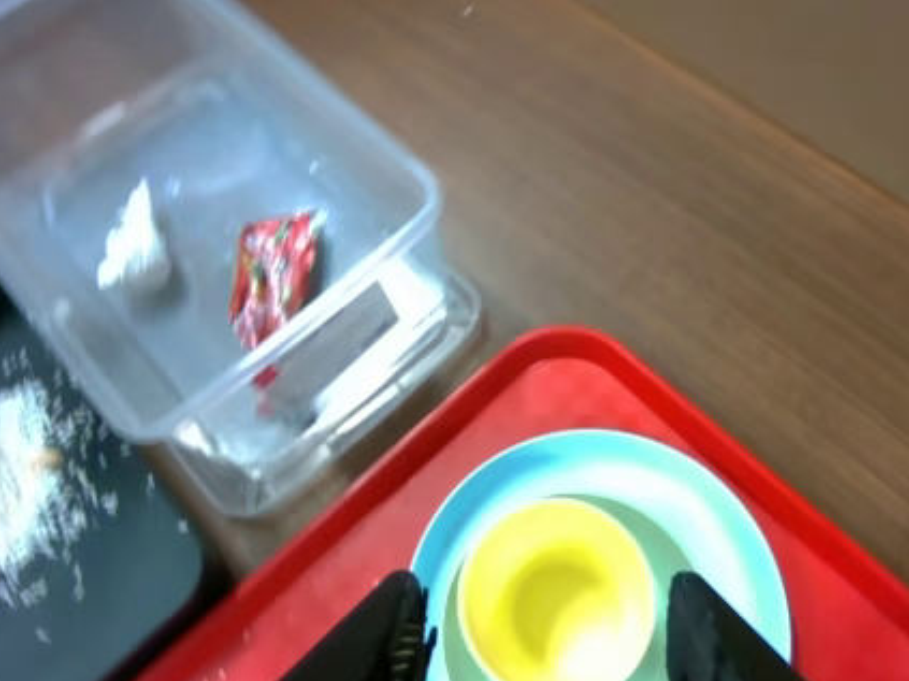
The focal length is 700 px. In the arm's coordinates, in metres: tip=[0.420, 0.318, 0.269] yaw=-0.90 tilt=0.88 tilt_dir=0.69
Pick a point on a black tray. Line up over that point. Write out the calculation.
Black tray: pixel (7, 673)
Spot straight below the gripper: (555, 660)
Error right in the image ≈ -0.279 m
Error up in the image ≈ -0.007 m
Image right, in the arm's axes = (cos(yaw), sin(yaw)) = (cos(-0.90), sin(-0.90)) = (0.622, -0.783)
Image up, in the arm's axes = (-sin(yaw), cos(yaw)) = (0.783, 0.622)
Move = error right * image right + error up * image up = -0.279 * (0.622, -0.783) + (-0.007) * (0.783, 0.622) = (-0.179, 0.214) m
New position = tip + move = (0.420, 0.318) + (-0.179, 0.214) = (0.241, 0.532) m
Distance to move = sqrt((-0.179)^2 + 0.214^2) = 0.279 m
Lined up before the move (within 0.02 m)? 0.279 >= 0.02, so no
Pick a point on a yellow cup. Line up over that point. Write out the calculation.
Yellow cup: pixel (557, 585)
Spot straight below the gripper: (555, 660)
Error right in the image ≈ 0.001 m
Error up in the image ≈ 0.035 m
Image right, in the arm's axes = (cos(yaw), sin(yaw)) = (cos(-0.90), sin(-0.90)) = (0.622, -0.783)
Image up, in the arm's axes = (-sin(yaw), cos(yaw)) = (0.783, 0.622)
Move = error right * image right + error up * image up = 0.001 * (0.622, -0.783) + 0.035 * (0.783, 0.622) = (0.028, 0.021) m
New position = tip + move = (0.420, 0.318) + (0.028, 0.021) = (0.448, 0.339) m
Distance to move = sqrt(0.028^2 + 0.021^2) = 0.035 m
Lined up before the move (within 0.02 m)? 0.035 >= 0.02, so no
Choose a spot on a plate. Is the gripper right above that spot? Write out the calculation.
Plate: pixel (615, 469)
Spot straight below the gripper: (555, 660)
Error right in the image ≈ 0.032 m
Error up in the image ≈ 0.096 m
Image right, in the arm's axes = (cos(yaw), sin(yaw)) = (cos(-0.90), sin(-0.90)) = (0.622, -0.783)
Image up, in the arm's axes = (-sin(yaw), cos(yaw)) = (0.783, 0.622)
Move = error right * image right + error up * image up = 0.032 * (0.622, -0.783) + 0.096 * (0.783, 0.622) = (0.095, 0.035) m
New position = tip + move = (0.420, 0.318) + (0.095, 0.035) = (0.515, 0.353) m
Distance to move = sqrt(0.095^2 + 0.035^2) = 0.101 m
Lined up (within 0.02 m)? 0.101 >= 0.02, so no
